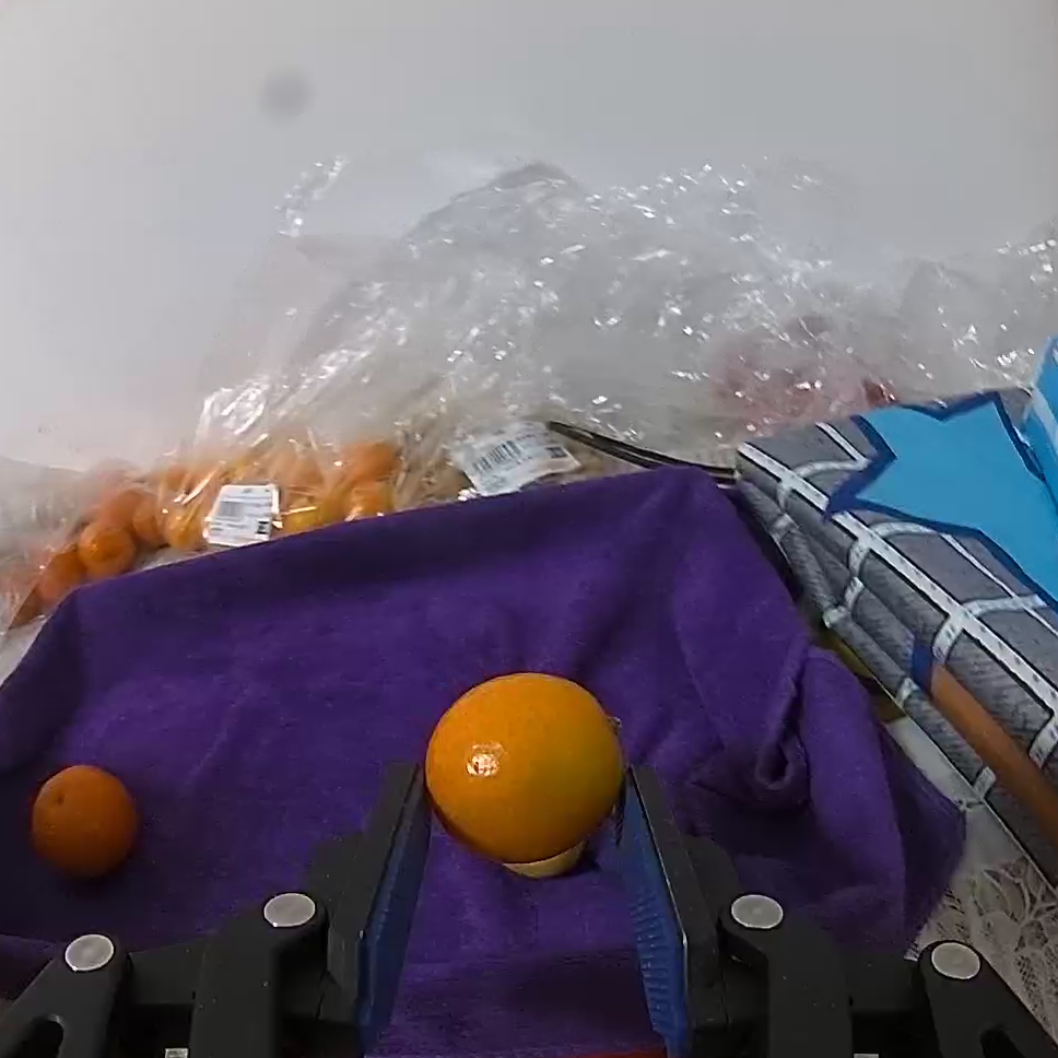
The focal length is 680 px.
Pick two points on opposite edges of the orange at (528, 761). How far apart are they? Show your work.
Real size ≈ 3.4 cm
Edges: (472, 850), (578, 685)
Size in pixels = √((578 - 472)² + (850 - 685)²) = 196 px
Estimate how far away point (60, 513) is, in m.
0.36
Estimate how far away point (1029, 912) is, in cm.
13.2
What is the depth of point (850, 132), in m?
0.31
